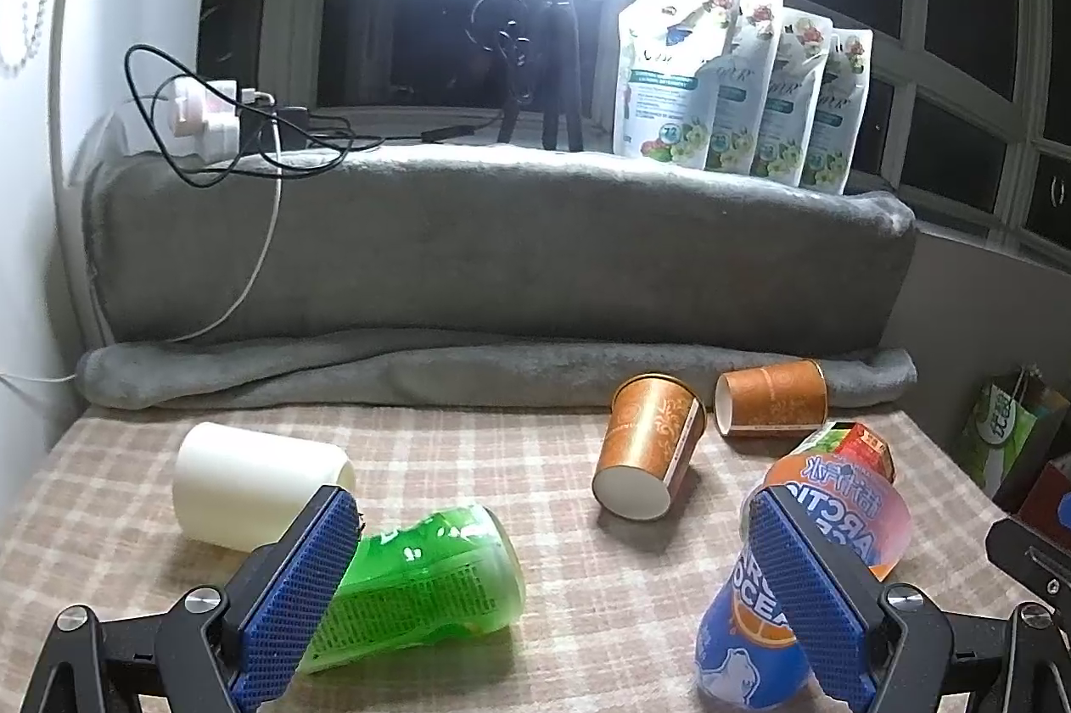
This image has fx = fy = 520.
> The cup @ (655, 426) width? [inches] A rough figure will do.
A grasp on the cup @ (655, 426) requires a jaw opening of about 2 inches.
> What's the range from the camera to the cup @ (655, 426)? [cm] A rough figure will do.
The distance between the lens and the cup @ (655, 426) is 33 centimeters.
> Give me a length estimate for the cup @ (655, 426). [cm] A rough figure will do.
The span of the cup @ (655, 426) along its longest direction is 10 centimeters.
